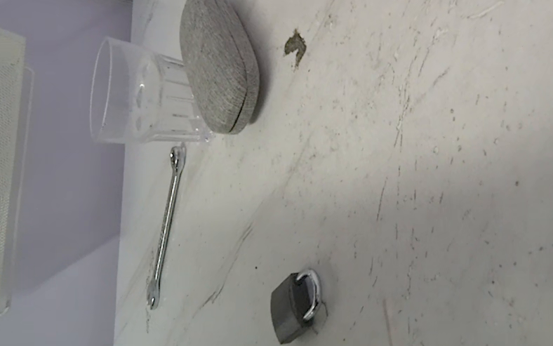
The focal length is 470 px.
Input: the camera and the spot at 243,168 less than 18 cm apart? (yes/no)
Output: No.
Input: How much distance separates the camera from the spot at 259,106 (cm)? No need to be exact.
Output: 38 cm.
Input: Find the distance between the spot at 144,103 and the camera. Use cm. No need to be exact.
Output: 42 cm.
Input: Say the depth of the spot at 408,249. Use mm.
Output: 220 mm.
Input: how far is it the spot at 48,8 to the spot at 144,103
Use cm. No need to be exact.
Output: 50 cm.
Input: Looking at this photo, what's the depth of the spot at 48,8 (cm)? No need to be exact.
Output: 83 cm.
